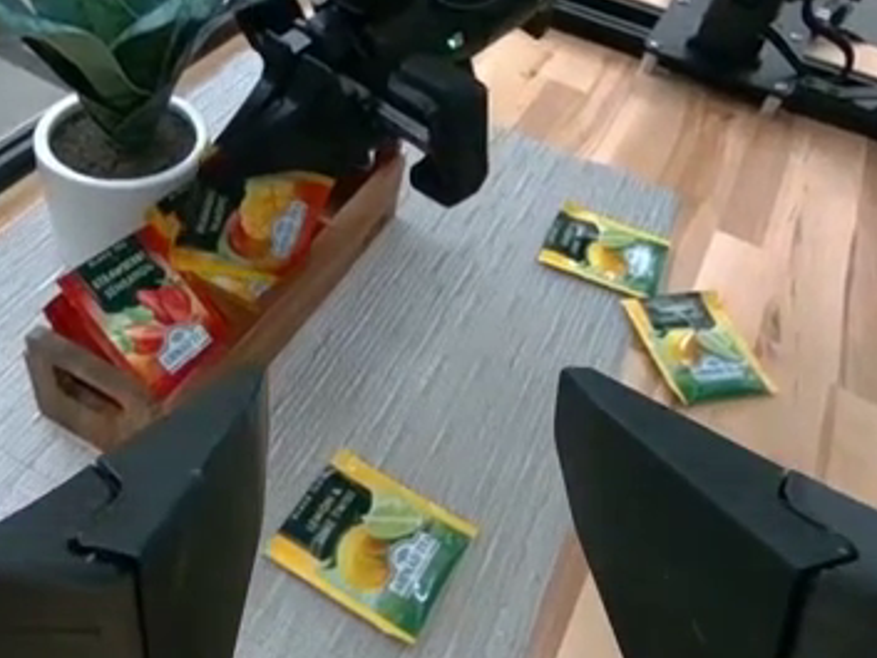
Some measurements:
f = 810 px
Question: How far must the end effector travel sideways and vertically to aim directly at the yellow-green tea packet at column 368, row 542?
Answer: Left: 0.5 cm, down: 18.6 cm.

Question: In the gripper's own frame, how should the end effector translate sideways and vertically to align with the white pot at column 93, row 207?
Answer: Left: 15.1 cm, down: 6.0 cm.

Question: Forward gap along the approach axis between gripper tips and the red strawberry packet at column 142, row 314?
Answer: About 24.9 cm.

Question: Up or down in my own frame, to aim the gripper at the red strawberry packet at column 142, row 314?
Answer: Down.

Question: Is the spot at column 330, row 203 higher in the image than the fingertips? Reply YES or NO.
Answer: YES.

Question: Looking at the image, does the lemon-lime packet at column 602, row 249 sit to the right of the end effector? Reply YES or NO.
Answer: YES.

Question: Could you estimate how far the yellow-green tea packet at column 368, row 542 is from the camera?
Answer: About 36.4 cm.

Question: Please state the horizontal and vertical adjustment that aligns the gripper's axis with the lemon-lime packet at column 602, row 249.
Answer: Right: 14.9 cm, down: 11.3 cm.

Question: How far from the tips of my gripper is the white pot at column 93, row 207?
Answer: About 35.3 cm.

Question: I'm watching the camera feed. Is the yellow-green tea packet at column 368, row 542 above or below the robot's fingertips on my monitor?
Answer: Below.

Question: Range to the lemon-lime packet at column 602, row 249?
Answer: About 52.6 cm.

